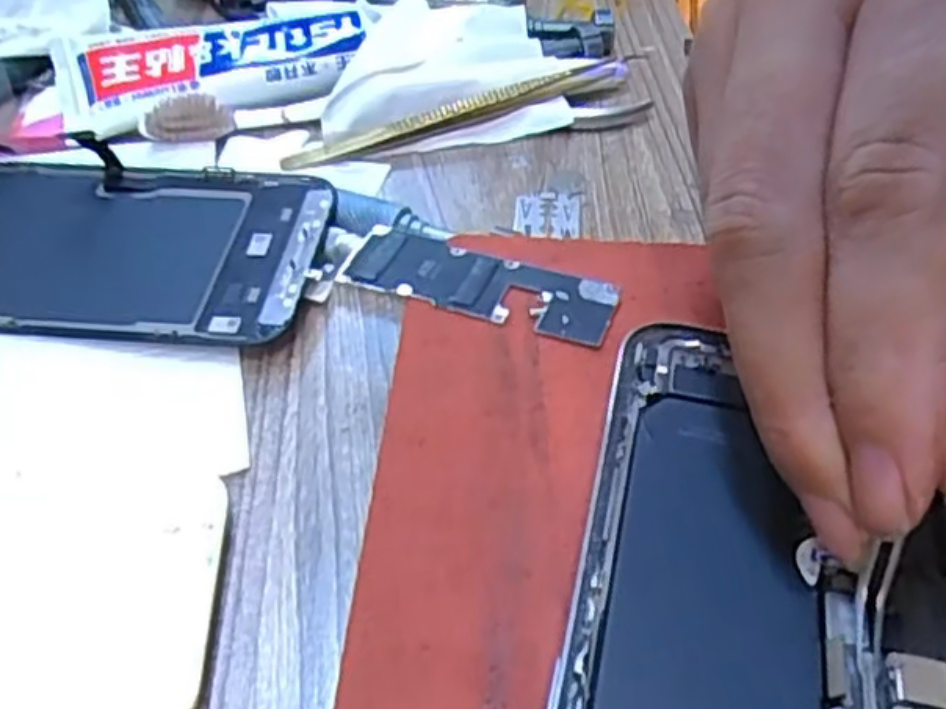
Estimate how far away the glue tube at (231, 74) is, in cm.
34.6
